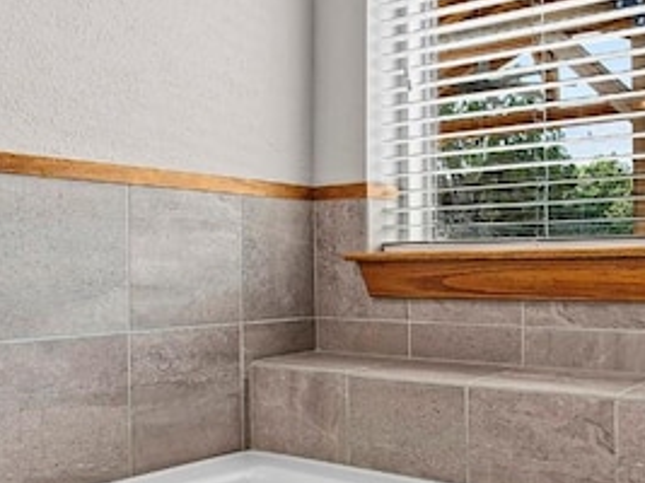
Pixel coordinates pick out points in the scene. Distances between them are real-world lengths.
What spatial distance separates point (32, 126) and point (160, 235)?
357 millimetres

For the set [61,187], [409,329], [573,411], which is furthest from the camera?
[409,329]

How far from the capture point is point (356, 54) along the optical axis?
2.27m

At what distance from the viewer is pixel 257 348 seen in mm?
2139

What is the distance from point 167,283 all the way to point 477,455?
0.81 meters

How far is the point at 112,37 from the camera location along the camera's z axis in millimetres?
1885

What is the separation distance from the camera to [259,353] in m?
2.14

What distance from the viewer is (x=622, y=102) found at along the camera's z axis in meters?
1.85

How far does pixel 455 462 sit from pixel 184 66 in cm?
111

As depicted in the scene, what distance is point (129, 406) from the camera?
1.86 m

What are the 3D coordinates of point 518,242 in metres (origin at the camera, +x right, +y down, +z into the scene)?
(0.48, 0.00, 1.97)

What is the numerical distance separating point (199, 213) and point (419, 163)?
60 centimetres

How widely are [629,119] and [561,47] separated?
0.85 feet

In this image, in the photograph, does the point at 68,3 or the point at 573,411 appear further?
the point at 68,3

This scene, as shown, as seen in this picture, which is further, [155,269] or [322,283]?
[322,283]

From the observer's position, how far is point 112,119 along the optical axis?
73.9 inches

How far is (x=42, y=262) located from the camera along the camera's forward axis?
5.69 feet

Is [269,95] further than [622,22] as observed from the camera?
Yes

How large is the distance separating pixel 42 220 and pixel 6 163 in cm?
13

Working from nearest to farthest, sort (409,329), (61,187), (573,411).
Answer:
(573,411) < (61,187) < (409,329)

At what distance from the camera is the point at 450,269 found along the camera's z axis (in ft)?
6.55

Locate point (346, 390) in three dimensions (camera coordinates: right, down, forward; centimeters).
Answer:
(6, 33, 184)

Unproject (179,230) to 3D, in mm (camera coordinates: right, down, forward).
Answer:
(-319, -22, 1986)
